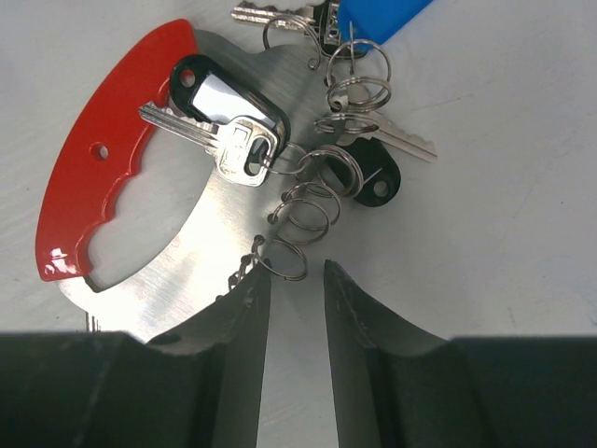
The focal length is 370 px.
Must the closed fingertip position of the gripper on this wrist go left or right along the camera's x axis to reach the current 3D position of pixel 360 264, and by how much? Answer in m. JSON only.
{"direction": "right", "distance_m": 0.027}

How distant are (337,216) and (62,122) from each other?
4.55 inches

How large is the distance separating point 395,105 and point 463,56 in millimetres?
33

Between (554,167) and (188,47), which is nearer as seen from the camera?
(188,47)

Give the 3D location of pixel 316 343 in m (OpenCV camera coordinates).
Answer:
(0.007, 0.049, 0.157)

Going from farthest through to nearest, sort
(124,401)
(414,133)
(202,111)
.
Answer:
(414,133)
(202,111)
(124,401)

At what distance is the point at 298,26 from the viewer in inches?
5.44

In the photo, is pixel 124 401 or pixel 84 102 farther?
pixel 84 102

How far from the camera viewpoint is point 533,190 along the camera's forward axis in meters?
0.153

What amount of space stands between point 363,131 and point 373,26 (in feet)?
0.126

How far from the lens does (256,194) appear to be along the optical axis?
0.140 meters

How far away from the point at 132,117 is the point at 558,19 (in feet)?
0.561

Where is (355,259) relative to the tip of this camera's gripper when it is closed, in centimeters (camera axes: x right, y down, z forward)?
(2.5, -0.5, 0.3)

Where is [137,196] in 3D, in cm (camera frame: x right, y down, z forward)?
(-6.5, -1.3, 14.7)

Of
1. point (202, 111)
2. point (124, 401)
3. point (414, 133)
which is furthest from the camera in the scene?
point (414, 133)

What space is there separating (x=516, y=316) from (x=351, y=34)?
136mm

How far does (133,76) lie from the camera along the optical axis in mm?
134

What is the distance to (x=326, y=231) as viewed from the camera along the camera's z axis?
5.84 inches

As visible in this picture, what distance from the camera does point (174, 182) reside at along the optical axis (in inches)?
5.78

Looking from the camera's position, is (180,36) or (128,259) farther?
(128,259)

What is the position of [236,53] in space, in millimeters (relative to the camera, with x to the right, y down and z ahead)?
(-23, -64, 132)

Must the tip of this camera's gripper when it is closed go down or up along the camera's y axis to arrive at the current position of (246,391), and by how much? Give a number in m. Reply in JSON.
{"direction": "down", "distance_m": 0.020}

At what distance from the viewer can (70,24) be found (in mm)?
139

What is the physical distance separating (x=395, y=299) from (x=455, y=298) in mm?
26

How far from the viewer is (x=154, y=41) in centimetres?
13.1

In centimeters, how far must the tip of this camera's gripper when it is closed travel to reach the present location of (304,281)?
0.7

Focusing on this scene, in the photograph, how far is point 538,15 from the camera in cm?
14.4
